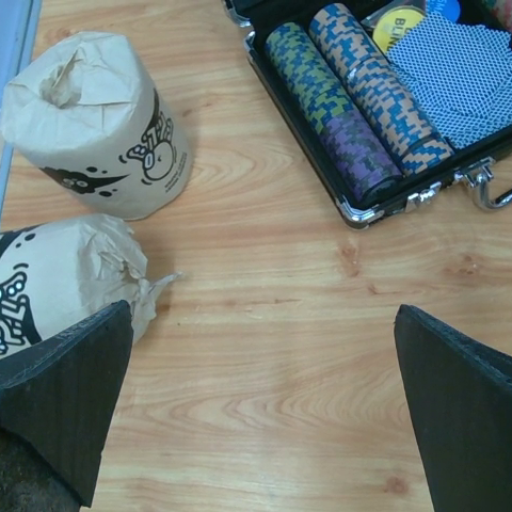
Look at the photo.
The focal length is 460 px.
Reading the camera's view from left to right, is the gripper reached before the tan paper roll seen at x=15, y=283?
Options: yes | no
no
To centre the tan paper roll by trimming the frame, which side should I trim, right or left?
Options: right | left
right
